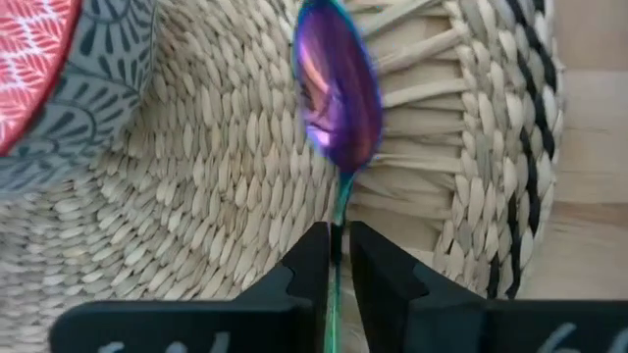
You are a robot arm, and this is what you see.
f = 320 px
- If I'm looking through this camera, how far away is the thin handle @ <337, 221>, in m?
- 0.115 m
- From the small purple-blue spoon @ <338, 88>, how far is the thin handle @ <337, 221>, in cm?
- 4.6 cm
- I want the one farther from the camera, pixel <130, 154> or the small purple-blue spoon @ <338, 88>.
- pixel <130, 154>
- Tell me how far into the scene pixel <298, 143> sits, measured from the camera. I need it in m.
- 0.119 m
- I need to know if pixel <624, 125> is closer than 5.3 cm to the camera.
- no
